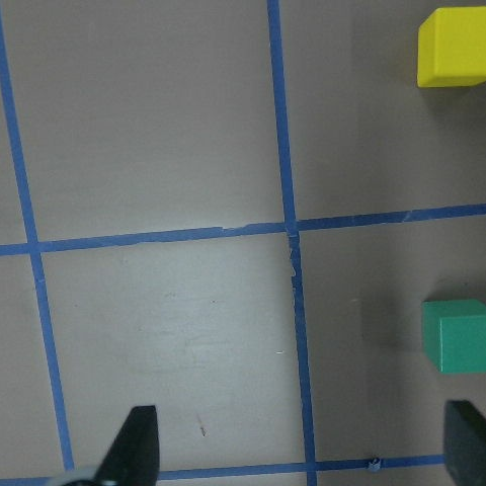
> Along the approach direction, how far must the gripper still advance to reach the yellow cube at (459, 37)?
21.3 cm.
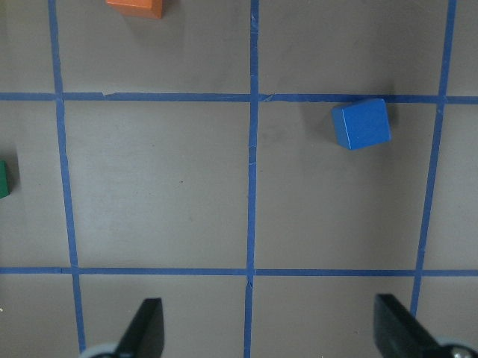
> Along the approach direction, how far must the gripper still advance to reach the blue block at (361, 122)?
24.8 cm.
